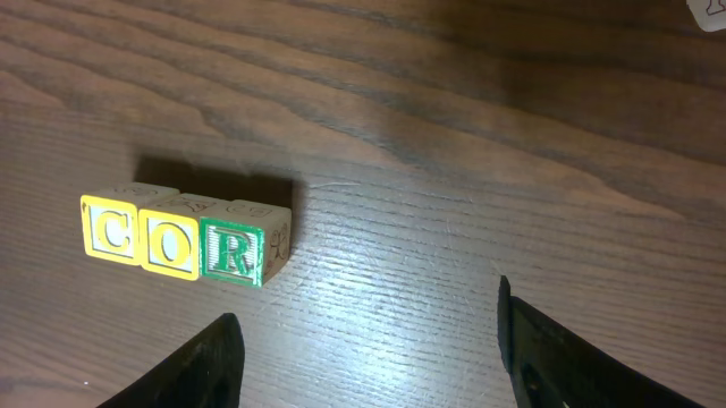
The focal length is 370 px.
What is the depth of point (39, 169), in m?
0.20
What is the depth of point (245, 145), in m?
0.17
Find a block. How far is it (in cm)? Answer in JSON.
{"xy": [245, 227], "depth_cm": 15.1}
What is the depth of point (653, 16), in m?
0.13
